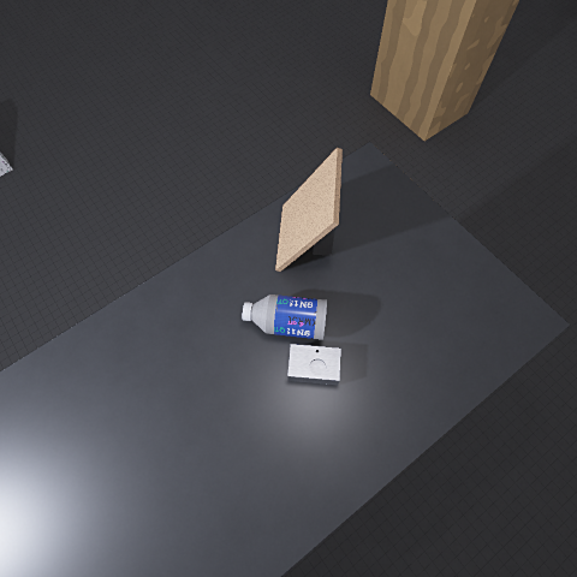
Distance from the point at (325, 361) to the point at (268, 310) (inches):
4.6 inches
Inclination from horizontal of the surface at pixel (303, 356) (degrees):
1°
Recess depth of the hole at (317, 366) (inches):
0.2 inches
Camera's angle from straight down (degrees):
25°
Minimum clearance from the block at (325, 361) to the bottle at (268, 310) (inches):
0.5 inches
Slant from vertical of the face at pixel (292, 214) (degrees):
29°
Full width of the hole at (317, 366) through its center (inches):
1.0 inches
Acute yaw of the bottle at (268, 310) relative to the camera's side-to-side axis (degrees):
7°
